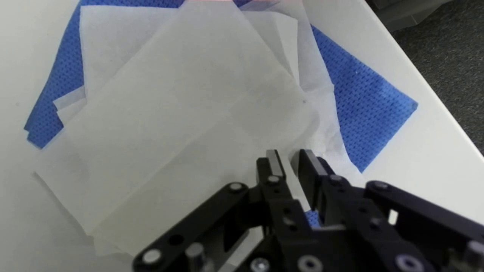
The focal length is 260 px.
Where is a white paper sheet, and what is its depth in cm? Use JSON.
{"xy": [267, 116], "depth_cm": 18.6}
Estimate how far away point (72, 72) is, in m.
0.192
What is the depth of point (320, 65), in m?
0.182
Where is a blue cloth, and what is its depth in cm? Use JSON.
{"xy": [375, 108], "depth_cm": 19.1}
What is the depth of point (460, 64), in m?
1.056
